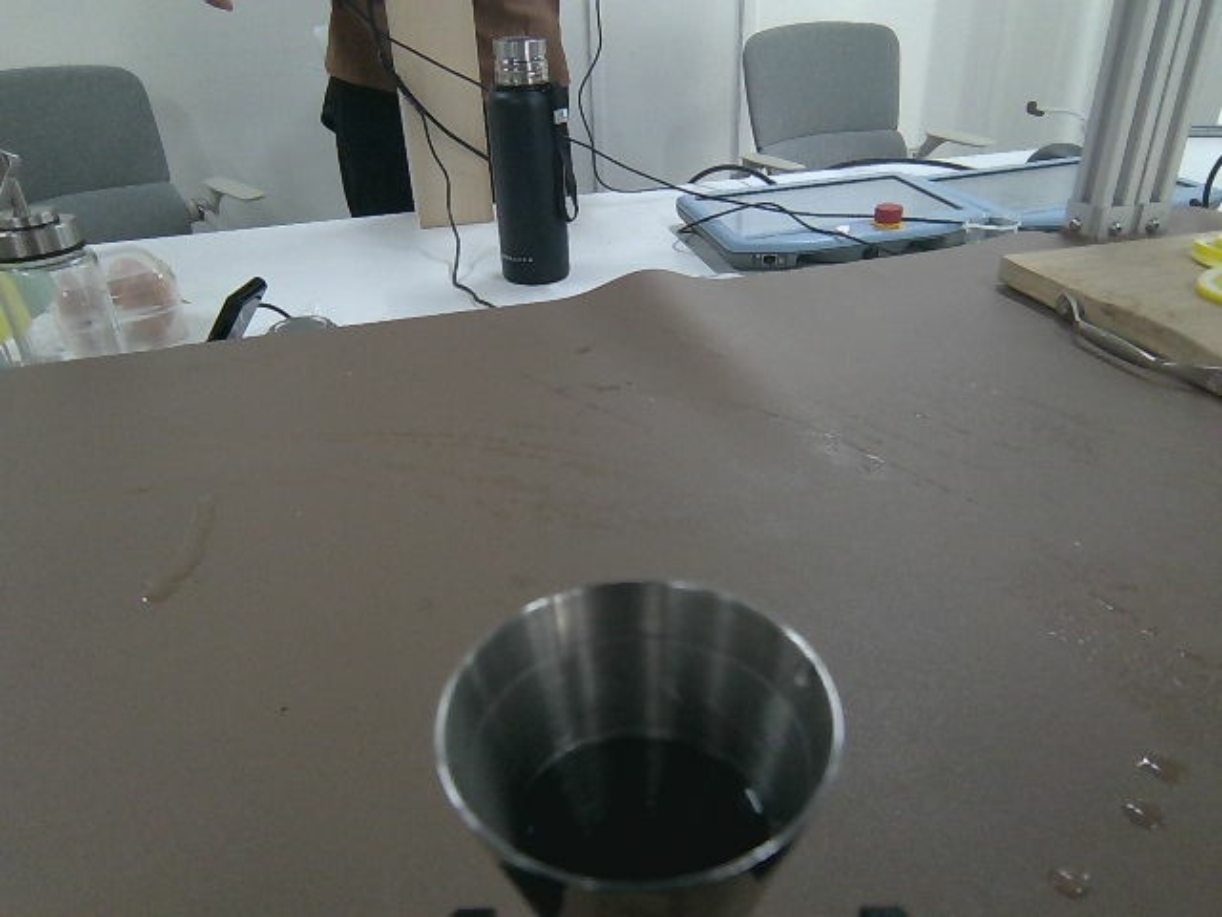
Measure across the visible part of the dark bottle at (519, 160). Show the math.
True span ≈ 7.6 cm
Opposite edges: (490, 162), (568, 157)
Span in the image = √((568 - 490)² + (162 - 157)²) = 78 px
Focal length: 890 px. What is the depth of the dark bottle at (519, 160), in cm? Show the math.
Depth = focal length × true span / span in the image = 890 × 7.6 / 78 = 86.7 cm
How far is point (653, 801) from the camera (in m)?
0.129
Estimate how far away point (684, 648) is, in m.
0.125
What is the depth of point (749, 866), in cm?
10.2
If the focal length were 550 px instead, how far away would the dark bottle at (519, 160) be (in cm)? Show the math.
Depth = focal length × true span / span in the image = 550 × 7.6 / 78 = 53.6 cm
